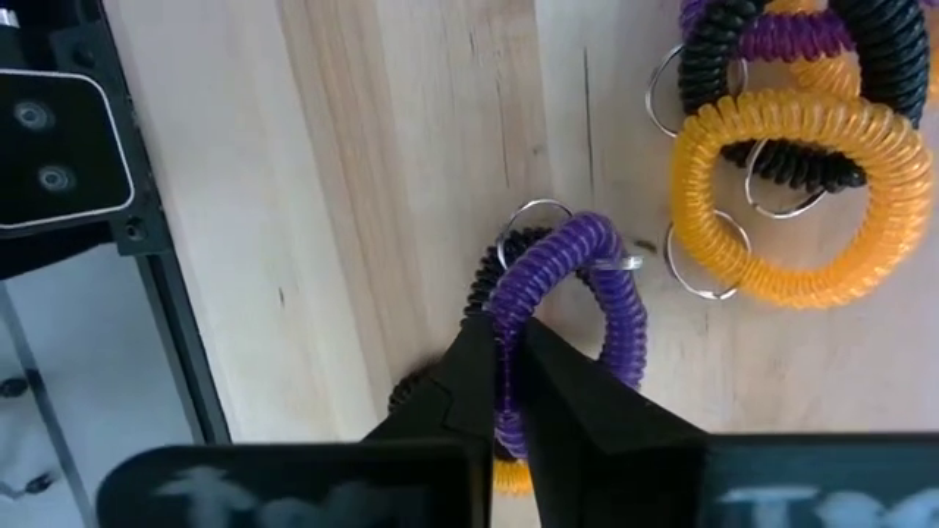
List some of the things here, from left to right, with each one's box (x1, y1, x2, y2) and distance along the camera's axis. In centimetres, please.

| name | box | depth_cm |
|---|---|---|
| black spiral keychain | [387, 227, 593, 494] | 13.5 |
| orange spiral keychain | [671, 91, 932, 308] | 9.1 |
| black spiral keychain | [679, 0, 929, 194] | 8.7 |
| orange spiral keychain | [773, 0, 939, 103] | 9.9 |

